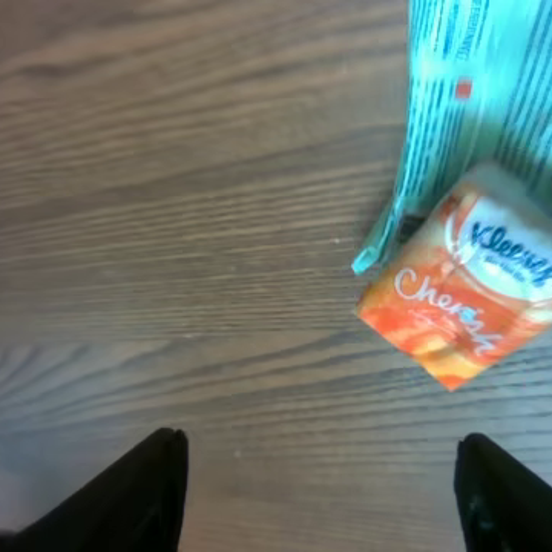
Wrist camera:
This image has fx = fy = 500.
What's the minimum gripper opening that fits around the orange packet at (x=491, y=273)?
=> 5.1 cm
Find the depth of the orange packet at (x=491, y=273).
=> 15.4 cm
